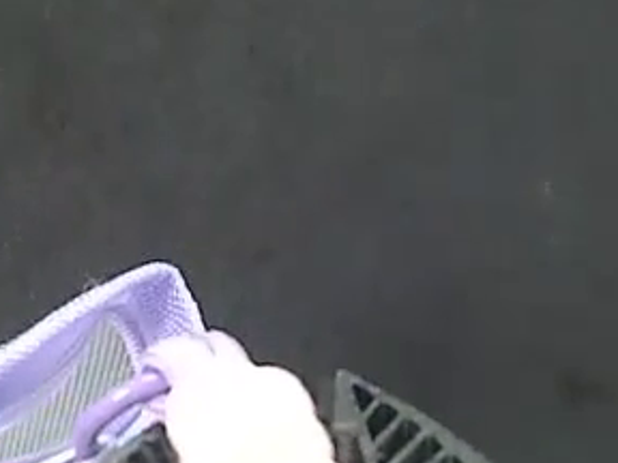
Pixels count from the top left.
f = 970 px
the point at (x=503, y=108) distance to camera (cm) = 34.6
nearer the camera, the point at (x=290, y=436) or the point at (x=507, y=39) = point at (x=290, y=436)
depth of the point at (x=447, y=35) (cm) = 35.0
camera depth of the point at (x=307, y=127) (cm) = 33.8
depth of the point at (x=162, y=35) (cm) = 34.1
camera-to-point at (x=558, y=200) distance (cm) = 34.2
